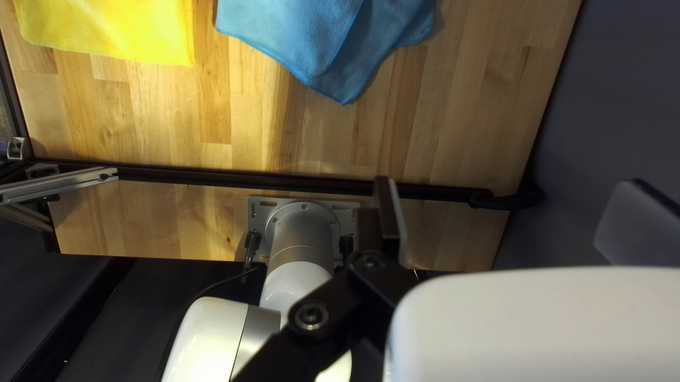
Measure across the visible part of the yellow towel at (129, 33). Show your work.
Actual size ≈ 21.2 cm
Edge pixels: (21, 33), (192, 33)
Apparent size = 192 - 21 = 171 px
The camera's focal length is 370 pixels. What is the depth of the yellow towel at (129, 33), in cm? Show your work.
Depth = focal length * actual size / apparent size = 370 * 21.2 / 171 = 45.9 cm
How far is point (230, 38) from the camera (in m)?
0.507
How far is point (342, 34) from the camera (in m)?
0.492
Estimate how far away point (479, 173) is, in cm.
62.0
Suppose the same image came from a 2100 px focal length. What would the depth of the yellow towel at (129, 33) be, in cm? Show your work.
Depth = focal length * actual size / apparent size = 2100 * 21.2 / 171 = 260.4 cm
